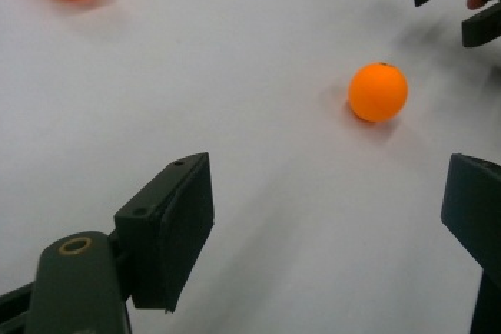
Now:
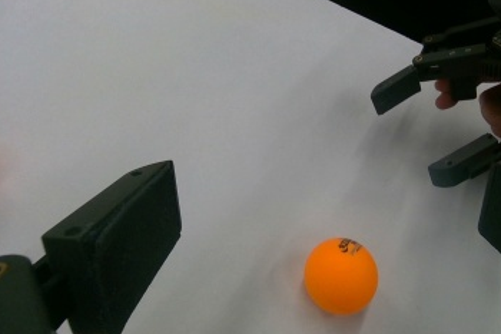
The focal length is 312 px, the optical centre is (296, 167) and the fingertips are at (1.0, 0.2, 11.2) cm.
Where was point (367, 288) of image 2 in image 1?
[399, 95]
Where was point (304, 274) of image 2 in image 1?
[348, 93]
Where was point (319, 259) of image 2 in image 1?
[363, 74]
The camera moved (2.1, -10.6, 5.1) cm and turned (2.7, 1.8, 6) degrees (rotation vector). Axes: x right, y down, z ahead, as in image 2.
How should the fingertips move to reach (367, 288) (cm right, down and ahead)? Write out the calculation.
In image 1: (399, 95)
Lens distortion: small
Without the rotation = (399, 95) rotated by (-2.7, -1.8, -6) degrees = (380, 101)
Shift in y = 101 - 288 = -187 px
Pixels from centre = 101 - 167 = -66 px
Depth = (focal length · move down - pixels from centre · move ahead) / shift = (312 · (-10.6) - (-66) · 5.1) / (-187) = (-3307.2 - (-336.6)) / (-187) = -2970.6 / (-187) = 15.9 cm
Right of the camera = (x - centre x) · depth / focal length = (367 - 296) · 15.9 / 312 = 3.6 cm
Down from the camera = (y - centre y) · depth / focal length = (288 - 167) · 15.9 / 312 = 6.2 cm
From the fingertips = (right, down, depth) - fingertips = (3.6, 6.2, 15.9) - (1.0, 0.2, 11.2) = (2.6, 6.0, 4.7) cm
Is that point where the fingertips would close? no
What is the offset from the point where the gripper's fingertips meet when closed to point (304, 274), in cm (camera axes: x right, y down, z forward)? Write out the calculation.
In image 1: (348, 93)
Lens distortion: small
Without the rotation = (348, 93) rotated by (-2.7, -1.8, -6) degrees = (330, 104)
Shift in y = 104 - 274 = -170 px
Pixels from centre = 104 - 167 = -63 px
Depth = (focal length · move down - pixels from centre · move ahead) / shift = (312 · (-10.6) - (-63) · 5.1) / (-170) = (-3307.2 - (-321.3)) / (-170) = -2985.9 / (-170) = 17.6 cm
Right of the camera = (x - centre x) · depth / focal length = (304 - 296) · 17.6 / 312 = 0.5 cm
Down from the camera = (y - centre y) · depth / focal length = (274 - 167) · 17.6 / 312 = 6.0 cm
From the fingertips = (right, down, depth) - fingertips = (0.5, 6.0, 17.6) - (1.0, 0.2, 11.2) = (-0.5, 5.8, 6.4) cm
Is that point where the fingertips would close? no
